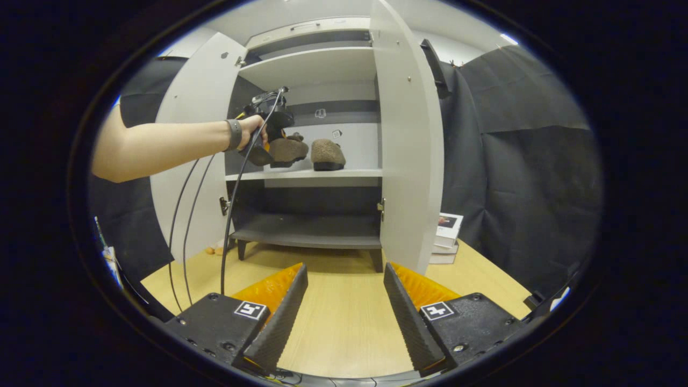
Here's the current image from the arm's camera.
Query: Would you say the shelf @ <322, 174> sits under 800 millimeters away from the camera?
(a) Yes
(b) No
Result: (a) Yes
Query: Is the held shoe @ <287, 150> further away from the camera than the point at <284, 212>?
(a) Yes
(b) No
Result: (b) No
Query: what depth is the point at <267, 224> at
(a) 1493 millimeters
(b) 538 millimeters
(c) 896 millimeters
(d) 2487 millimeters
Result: (b) 538 millimeters
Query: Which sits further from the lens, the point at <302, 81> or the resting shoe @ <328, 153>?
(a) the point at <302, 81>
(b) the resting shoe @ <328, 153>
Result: (a) the point at <302, 81>
